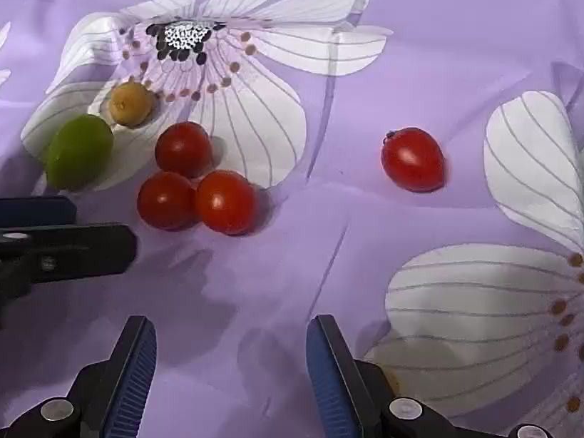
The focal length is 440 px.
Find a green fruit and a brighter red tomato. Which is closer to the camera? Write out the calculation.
Green fruit: at (76, 157), depth ≈ 22.1 cm
Brighter red tomato: at (227, 198), depth ≈ 18.7 cm
Comparison: 18.7 < 22.1
Closer to the camera: brighter red tomato
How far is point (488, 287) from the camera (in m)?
0.148
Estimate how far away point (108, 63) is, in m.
0.270
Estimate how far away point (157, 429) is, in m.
0.154
